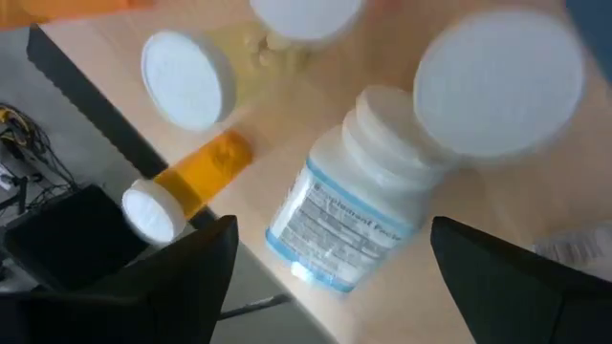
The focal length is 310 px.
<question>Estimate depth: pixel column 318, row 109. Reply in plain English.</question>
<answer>Somewhere near 12.7 cm.</answer>
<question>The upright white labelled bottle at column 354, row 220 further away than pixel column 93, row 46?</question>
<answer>No</answer>
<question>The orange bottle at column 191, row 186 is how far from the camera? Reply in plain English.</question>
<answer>Roughly 13.4 cm from the viewpoint.</answer>
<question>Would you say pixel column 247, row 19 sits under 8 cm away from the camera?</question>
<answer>No</answer>
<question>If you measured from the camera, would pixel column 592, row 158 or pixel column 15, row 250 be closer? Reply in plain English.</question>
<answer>Pretty sure it's pixel column 592, row 158.</answer>
